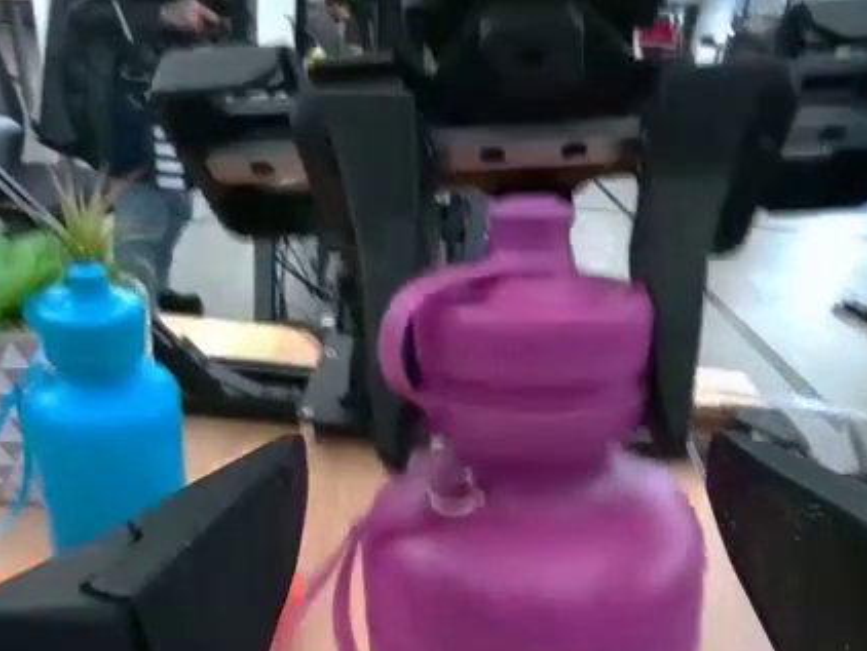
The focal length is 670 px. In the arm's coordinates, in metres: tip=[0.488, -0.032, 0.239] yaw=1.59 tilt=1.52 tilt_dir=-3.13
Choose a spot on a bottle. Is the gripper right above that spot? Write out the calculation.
Bottle: at (518, 475)
Going straight down, the gripper lands at: (492, 600)
Offset right in the image ≈ 0.003 m
Offset up in the image ≈ 0.014 m
Image right, in the arm's axes = (cos(yaw), sin(yaw)) = (cos(1.59), sin(1.59)) = (-0.019, 1.000)
Image up, in the arm's axes = (-sin(yaw), cos(yaw)) = (-1.000, -0.019)
Move = offset right × image right + offset up × image up = 0.003 × (-0.019, 1.000) + 0.014 × (-1.000, -0.019) = (-0.014, 0.003) m
New position = tip + move = (0.488, -0.032) + (-0.014, 0.003) = (0.474, -0.029) m
Distance to move = √((-0.014)² + 0.003²) = 0.014 m
Lined up (within 0.02 m)? 0.014 < 0.02, so yes
